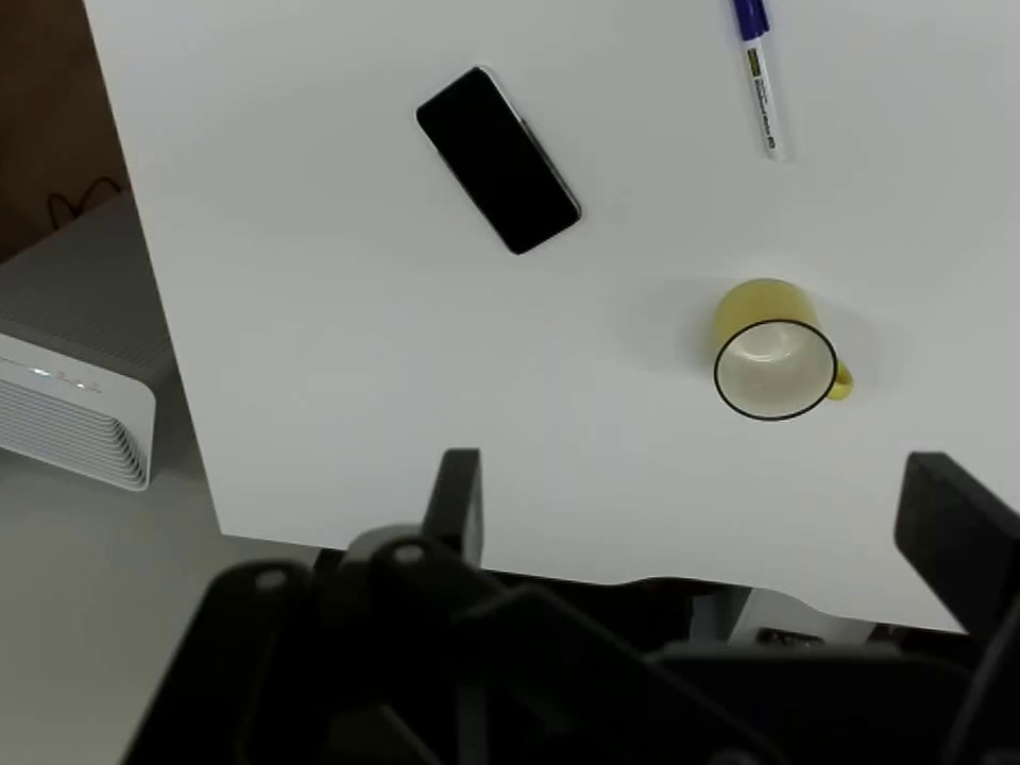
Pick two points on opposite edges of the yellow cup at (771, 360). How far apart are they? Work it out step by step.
Real size ≈ 12.0 cm
Endpoints: (733, 290), (801, 414)
Apparent size = √((801 - 733)² + (414 - 290)²) = 141 px
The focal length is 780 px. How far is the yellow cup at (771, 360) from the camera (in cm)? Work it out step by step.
Depth = focal length × real size / apparent size = 780 × 12.0 / 141 = 66.4 cm
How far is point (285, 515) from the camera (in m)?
0.91
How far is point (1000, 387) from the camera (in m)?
0.71
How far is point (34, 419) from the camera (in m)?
1.18
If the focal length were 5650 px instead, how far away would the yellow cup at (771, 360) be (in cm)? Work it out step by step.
Depth = focal length × real size / apparent size = 5650 × 12.0 / 141 = 480.9 cm
